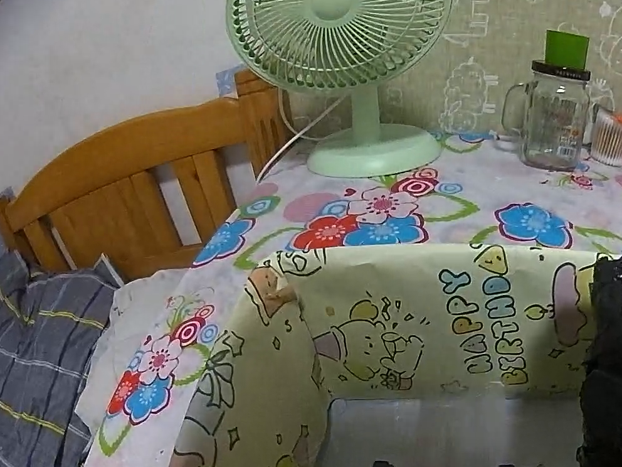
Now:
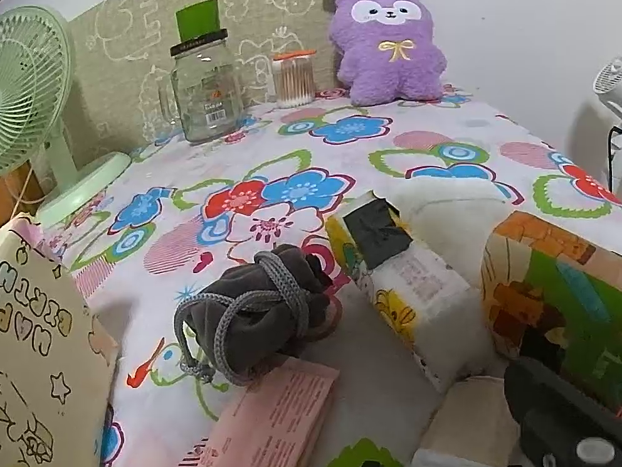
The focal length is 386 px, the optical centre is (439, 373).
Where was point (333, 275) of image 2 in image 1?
out of view
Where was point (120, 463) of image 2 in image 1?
out of view
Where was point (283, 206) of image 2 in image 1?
out of view
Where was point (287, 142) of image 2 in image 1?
out of view
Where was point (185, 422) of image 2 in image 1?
out of view
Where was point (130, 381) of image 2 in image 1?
out of view
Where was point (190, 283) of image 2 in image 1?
out of view
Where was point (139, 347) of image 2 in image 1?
out of view
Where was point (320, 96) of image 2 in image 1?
out of view
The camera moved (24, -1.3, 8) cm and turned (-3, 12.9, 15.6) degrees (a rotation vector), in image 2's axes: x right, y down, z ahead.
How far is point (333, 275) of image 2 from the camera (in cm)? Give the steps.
Same point in image 1: out of view, so can't triangulate
Estimated depth ≈ 18.4 cm
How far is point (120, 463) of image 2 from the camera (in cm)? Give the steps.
Same point in image 1: out of view, so can't triangulate
Estimated depth ≈ 12.0 cm
